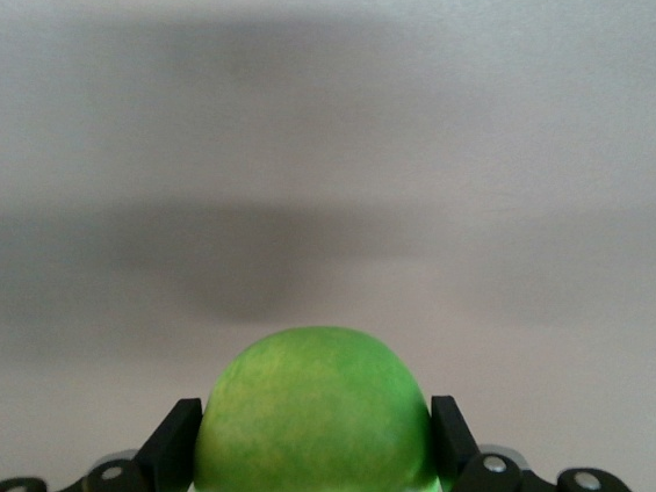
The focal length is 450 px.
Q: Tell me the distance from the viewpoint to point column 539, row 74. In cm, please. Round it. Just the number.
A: 24
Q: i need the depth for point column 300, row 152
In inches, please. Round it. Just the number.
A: 10
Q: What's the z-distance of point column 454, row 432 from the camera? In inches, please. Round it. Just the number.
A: 5
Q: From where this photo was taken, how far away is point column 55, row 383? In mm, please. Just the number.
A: 370
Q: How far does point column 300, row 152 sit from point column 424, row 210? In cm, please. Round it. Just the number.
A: 8
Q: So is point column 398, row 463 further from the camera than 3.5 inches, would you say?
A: Yep
